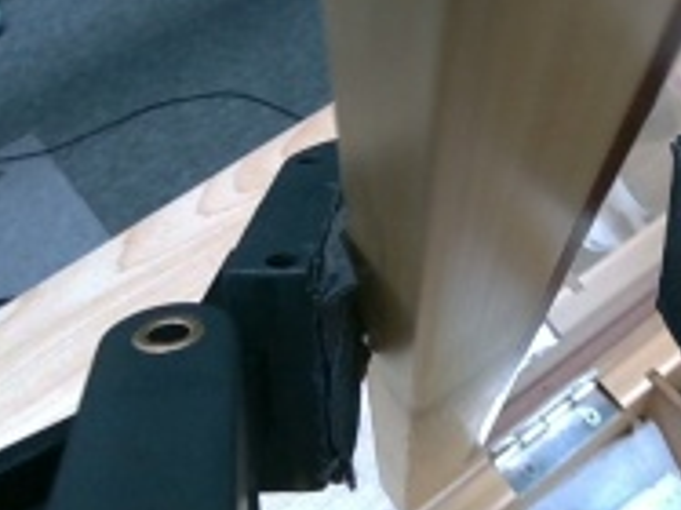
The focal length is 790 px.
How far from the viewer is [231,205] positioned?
14.69 inches

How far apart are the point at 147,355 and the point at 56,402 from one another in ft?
0.912

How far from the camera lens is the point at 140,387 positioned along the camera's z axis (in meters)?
0.070

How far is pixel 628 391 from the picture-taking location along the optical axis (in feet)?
0.712

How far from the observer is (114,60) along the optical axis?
1.453 metres

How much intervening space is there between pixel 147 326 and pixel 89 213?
1.241 metres

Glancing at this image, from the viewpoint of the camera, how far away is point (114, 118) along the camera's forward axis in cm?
136.9

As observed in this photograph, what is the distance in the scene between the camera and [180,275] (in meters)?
0.357

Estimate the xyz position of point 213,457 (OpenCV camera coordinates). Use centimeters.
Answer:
(-0.9, 1.5, 6.2)

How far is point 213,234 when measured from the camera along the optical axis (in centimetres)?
36.6

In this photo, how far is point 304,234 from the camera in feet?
0.290

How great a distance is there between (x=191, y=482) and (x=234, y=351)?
18mm

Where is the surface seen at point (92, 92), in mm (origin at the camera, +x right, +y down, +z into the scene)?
(-413, -278, 1413)

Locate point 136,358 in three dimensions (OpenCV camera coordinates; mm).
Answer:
(-18, 9, 74)

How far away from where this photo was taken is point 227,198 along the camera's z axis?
37.5 centimetres
